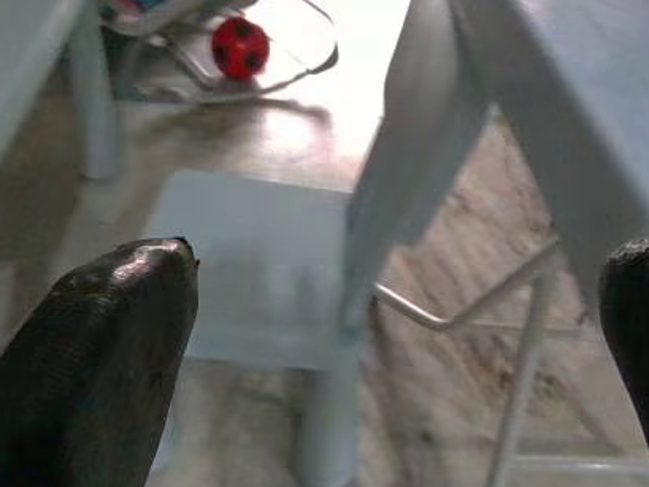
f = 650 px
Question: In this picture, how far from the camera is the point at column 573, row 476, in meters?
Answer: Maybe 0.91 meters.

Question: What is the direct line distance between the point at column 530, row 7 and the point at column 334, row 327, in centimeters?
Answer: The distance is about 48 centimeters.

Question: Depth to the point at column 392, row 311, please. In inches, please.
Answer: I'd estimate 43 inches.

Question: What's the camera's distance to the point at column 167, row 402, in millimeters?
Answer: Its depth is about 94 millimeters.

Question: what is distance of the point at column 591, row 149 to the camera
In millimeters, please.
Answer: The point at column 591, row 149 sits about 208 millimeters away.

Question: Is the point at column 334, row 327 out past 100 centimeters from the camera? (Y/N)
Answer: N.

